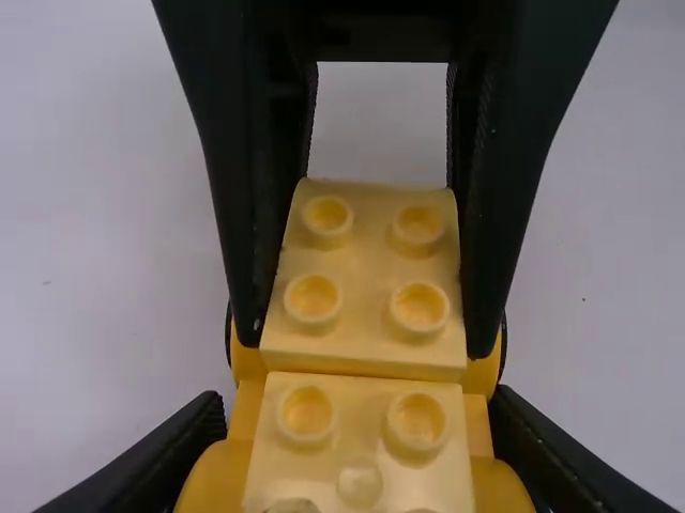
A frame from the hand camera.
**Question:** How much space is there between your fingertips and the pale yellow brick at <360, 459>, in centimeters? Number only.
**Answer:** 3.8

